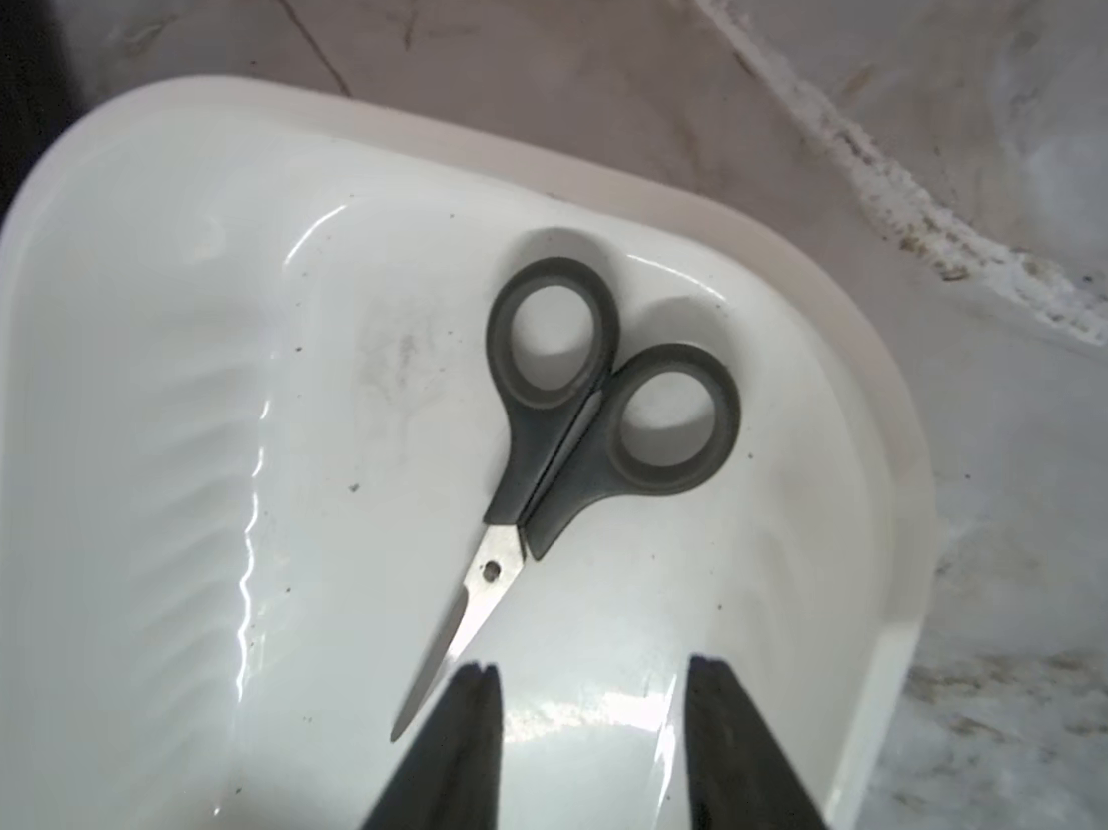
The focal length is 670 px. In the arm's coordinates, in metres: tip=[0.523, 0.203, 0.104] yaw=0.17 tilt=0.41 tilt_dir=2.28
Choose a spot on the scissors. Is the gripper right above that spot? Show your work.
Scissors: at (572, 461)
Going straight down, the gripper lands at: (663, 501)
Gap right in the picture ≈ -0.023 m
Gap up in the picture ≈ 0.008 m
Picture right, in the arm's axes = (cos(yaw), sin(yaw)) = (cos(0.17), sin(0.17)) = (0.986, 0.169)
Picture up, in the arm's axes = (-sin(yaw), cos(yaw)) = (-0.169, 0.986)
Move = gap right × picture right + gap up × picture up = -0.023 × (0.986, 0.169) + 0.008 × (-0.169, 0.986) = (-0.024, 0.004) m
Target = tip + move = (0.523, 0.203) + (-0.024, 0.004) = (0.499, 0.207) m
Distance to move = √((-0.024)² + 0.004²) = 0.024 m
Lined up (within 0.02 m)? 0.024 ≥ 0.02, so no
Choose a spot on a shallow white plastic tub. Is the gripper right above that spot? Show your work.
Shallow white plastic tub: at (240, 424)
Going straight down, the gripper lands at: (663, 501)
Gap right in the picture ≈ -0.116 m
Gap up in the picture ≈ 0.012 m
Picture right, in the arm's axes = (cos(yaw), sin(yaw)) = (cos(0.17), sin(0.17)) = (0.986, 0.169)
Picture up, in the arm's axes = (-sin(yaw), cos(yaw)) = (-0.169, 0.986)
Move = gap right × picture right + gap up × picture up = -0.116 × (0.986, 0.169) + 0.012 × (-0.169, 0.986) = (-0.116, -0.008) m
Target = tip + move = (0.523, 0.203) + (-0.116, -0.008) = (0.407, 0.195) m
Distance to move = √((-0.116)² + (-0.008)²) = 0.116 m
Lined up (within 0.02 m)? 0.116 ≥ 0.02, so no
